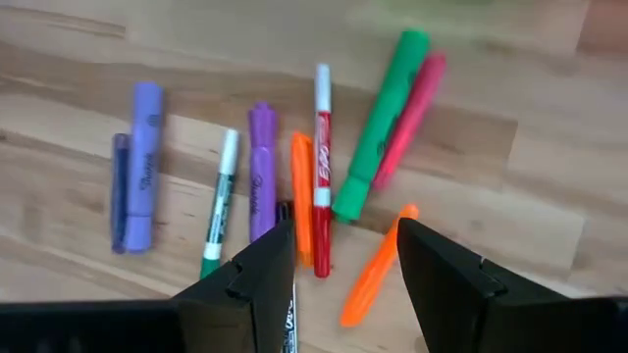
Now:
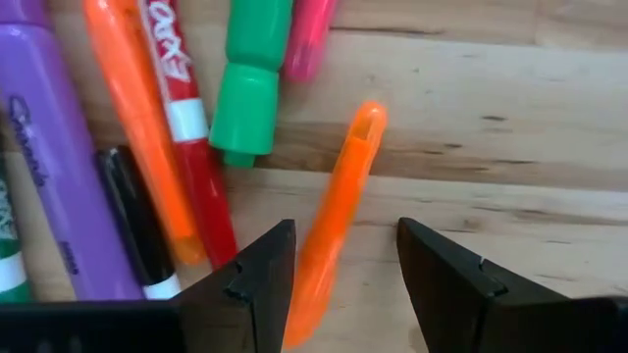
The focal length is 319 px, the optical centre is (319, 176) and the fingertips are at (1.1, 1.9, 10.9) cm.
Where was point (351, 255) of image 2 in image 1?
[389, 282]
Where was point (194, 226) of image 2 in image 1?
[312, 247]
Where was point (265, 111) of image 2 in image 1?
[360, 200]
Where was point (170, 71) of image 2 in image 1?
[321, 174]
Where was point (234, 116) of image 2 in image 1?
[346, 200]
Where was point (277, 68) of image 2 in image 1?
[369, 181]
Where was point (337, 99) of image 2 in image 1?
[395, 199]
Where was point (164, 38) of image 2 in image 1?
[322, 160]
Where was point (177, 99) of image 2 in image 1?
[320, 187]
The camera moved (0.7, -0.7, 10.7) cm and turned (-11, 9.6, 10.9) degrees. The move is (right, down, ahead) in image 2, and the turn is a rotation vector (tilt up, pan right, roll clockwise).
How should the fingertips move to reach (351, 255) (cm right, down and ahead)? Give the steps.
Match in image 1: (389, 282)
Lens distortion: small
Without the rotation = (389, 282) rotated by (11, -9.6, -10.9) degrees = (345, 207)
Parallax in y = 207 − 255 = -48 px
Pixels from centre = 207 − 176 = 31 px
Depth = (focal length × move down − pixels from centre × move ahead) ÷ parallax = (319 × (-0.7) − 31 × 10.7) ÷ (-48) = (-223.3 − 331.7) ÷ (-48) = -555 ÷ (-48) = 11.6 cm
Right of the camera = (x − centre x) × depth ÷ focal length = (351 − 319) × 11.6 ÷ 319 = 1.2 cm
Down from the camera = (y − centre y) × depth ÷ focal length = (255 − 176) × 11.6 ÷ 319 = 2.9 cm
From the fingertips = (right, down, depth) − fingertips = (1.2, 2.9, 11.6) − (1.1, 1.9, 10.9) = (0.1, 1.0, 0.7) cm
Between the fingers? maybe
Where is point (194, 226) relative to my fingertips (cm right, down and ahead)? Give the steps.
Match in image 1: (312, 247)
Lens distortion: small
Without the rotation = (312, 247) rotated by (11, -9.6, -10.9) degrees = (267, 191)
Parallax in x = 267 − 194 = 73 px
Pixels from centre = 267 − 319 = -52 px
Depth = (focal length × move right − pixels from centre × move ahead) ÷ parallax = (319 × 0.7 − (-52) × 10.7) ÷ 73 = (223.3 − (-556.4)) ÷ 73 = 779.7 ÷ 73 = 10.7 cm
Right of the camera = (x − centre x) × depth ÷ focal length = (194 − 319) × 10.7 ÷ 319 = -4.2 cm
Down from the camera = (y − centre y) × depth ÷ focal length = (226 − 176) × 10.7 ÷ 319 = 1.7 cm
From the fingertips = (right, down, depth) − fingertips = (-4.2, 1.7, 10.7) − (1.1, 1.9, 10.9) = (-5.3, -0.2, -0.2) cm
Between the fingers? no
